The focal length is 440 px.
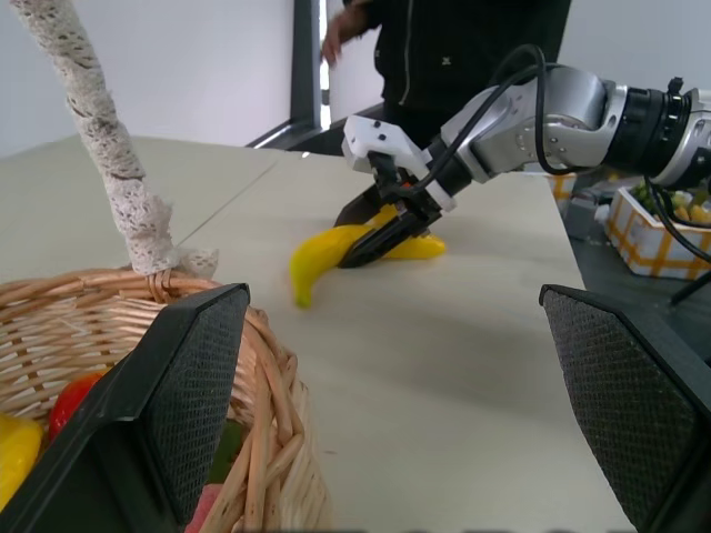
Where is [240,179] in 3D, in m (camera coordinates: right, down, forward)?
(-0.157, -0.122, 0.601)

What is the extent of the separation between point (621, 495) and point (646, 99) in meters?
0.316

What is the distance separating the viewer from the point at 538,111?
11.80 inches

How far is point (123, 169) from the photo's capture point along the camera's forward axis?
0.175 metres

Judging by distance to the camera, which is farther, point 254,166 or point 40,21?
point 254,166

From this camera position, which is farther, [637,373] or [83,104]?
[83,104]

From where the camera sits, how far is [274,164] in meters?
0.664

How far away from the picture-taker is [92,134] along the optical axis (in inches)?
6.46

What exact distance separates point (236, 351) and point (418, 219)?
295 mm

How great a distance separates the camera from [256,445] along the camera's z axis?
11.9 centimetres

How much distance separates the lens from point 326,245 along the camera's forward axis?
385mm

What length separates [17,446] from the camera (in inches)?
7.49

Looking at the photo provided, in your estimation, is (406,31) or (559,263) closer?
(559,263)

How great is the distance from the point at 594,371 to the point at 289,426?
8.5 centimetres

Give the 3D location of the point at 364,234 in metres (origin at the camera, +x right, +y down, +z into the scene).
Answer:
(0.008, -0.030, 0.395)

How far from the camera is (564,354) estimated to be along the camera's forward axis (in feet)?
0.306

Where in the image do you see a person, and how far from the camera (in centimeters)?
(467, 43), 88.0 centimeters

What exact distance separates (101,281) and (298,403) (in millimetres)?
120
